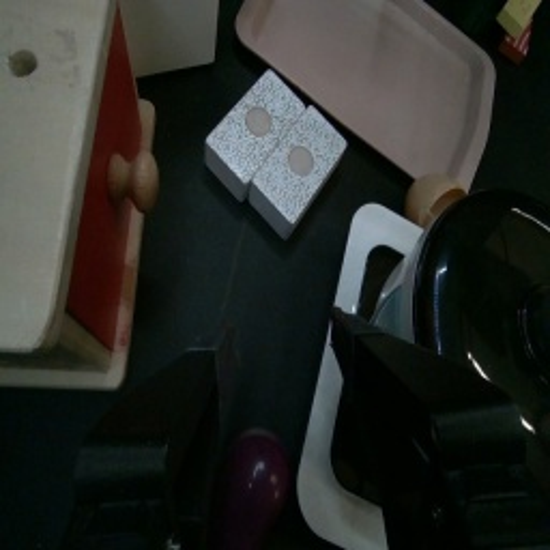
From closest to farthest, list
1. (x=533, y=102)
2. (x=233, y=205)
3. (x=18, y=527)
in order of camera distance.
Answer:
(x=18, y=527), (x=233, y=205), (x=533, y=102)

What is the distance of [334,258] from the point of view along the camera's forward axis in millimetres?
234

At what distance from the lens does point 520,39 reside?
0.323 metres

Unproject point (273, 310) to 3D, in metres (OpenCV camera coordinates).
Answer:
(-0.001, 0.016, 0.218)

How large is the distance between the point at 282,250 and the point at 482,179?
0.604ft

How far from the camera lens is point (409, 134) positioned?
275mm

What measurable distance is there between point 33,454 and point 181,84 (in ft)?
0.648

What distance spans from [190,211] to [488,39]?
0.324 m

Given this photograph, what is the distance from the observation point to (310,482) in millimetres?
173

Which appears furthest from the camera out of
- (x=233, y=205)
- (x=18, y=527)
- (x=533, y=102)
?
(x=533, y=102)

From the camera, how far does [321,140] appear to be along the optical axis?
233mm

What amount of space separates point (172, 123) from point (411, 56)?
0.693ft

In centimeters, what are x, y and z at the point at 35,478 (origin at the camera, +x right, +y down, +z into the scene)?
(-12.5, 7.8, 17.3)

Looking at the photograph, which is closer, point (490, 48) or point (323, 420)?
point (323, 420)

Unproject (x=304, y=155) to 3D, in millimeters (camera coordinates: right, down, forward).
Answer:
(19, -62, 228)

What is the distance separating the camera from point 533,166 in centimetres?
29.7

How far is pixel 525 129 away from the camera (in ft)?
1.005

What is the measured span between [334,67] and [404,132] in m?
0.070

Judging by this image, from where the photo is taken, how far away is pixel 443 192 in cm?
22.5

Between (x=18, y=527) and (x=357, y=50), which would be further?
(x=357, y=50)

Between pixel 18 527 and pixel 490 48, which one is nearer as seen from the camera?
pixel 18 527

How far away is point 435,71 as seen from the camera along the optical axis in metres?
0.296

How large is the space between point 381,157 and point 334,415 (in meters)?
0.160
